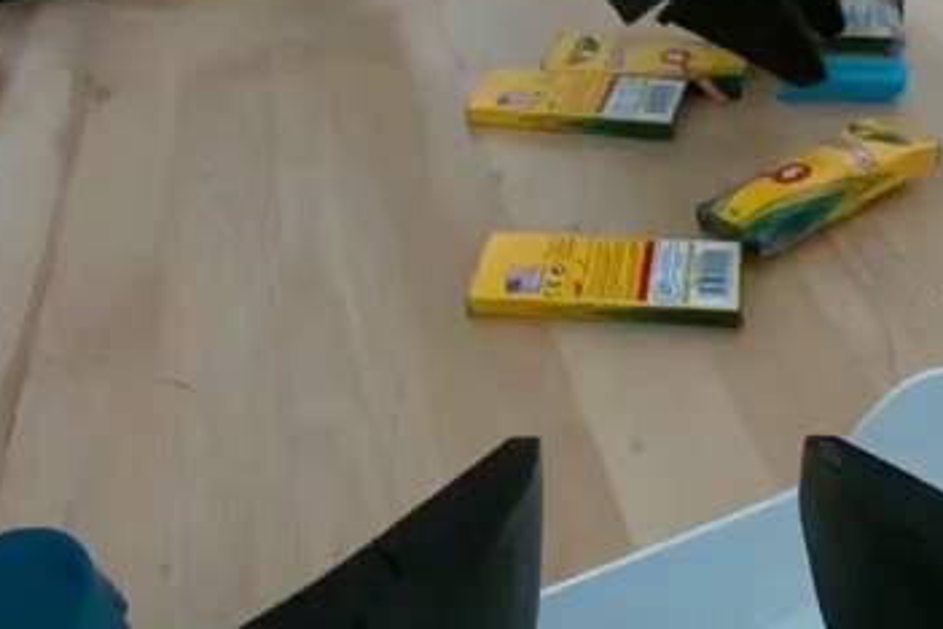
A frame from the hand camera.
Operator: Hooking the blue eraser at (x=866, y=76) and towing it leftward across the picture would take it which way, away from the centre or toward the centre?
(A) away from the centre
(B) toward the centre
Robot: (B)
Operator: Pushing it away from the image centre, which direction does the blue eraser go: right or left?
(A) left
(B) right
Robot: (B)
